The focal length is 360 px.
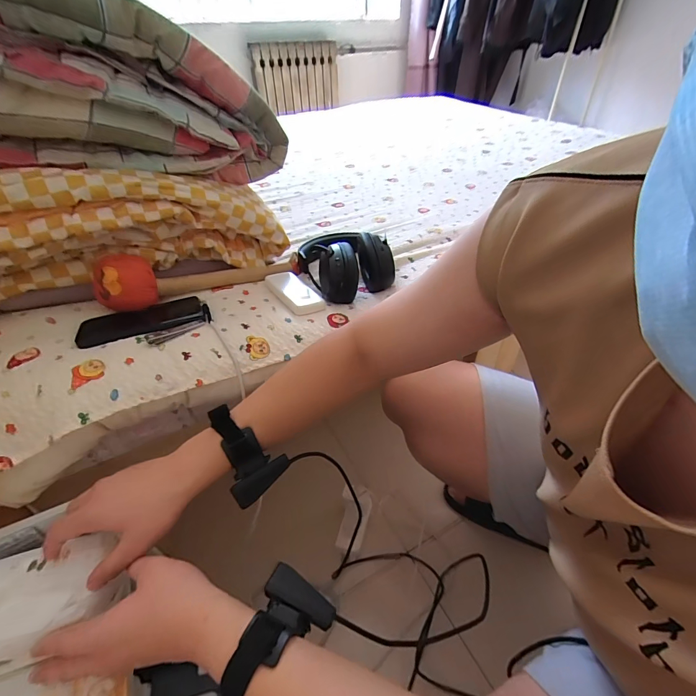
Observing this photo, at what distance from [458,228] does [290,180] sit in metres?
0.65

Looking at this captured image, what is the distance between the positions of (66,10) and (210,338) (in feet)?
1.37

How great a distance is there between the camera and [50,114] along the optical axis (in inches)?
17.63

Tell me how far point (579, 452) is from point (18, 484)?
1.932 ft

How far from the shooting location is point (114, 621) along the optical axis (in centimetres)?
30.9

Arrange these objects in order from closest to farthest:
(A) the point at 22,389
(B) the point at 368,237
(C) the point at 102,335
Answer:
1. (A) the point at 22,389
2. (C) the point at 102,335
3. (B) the point at 368,237

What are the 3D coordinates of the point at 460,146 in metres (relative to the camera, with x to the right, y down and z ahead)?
(0.486, -0.868, 1.538)

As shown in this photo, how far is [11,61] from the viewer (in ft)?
1.34

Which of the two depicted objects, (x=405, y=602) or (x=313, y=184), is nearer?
(x=405, y=602)

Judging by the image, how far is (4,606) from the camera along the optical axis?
35.9 cm

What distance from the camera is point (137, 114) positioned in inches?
19.45

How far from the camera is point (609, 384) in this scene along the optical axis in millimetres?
225

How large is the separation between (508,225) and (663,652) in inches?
10.72

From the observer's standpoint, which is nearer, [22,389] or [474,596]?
[22,389]

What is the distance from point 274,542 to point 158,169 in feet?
2.37

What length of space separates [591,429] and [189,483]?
0.37 metres

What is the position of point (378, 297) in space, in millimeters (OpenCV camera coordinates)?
(53, -87, 615)

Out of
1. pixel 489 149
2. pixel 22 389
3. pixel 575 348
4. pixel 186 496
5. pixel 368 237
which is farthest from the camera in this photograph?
pixel 489 149

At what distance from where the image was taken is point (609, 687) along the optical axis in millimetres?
314

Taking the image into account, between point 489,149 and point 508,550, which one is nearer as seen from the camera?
point 508,550

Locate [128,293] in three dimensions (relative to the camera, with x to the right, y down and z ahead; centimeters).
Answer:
(-32.3, -8.1, 52.6)

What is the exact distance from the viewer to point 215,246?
62.2 cm

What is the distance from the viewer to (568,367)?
25.4 cm
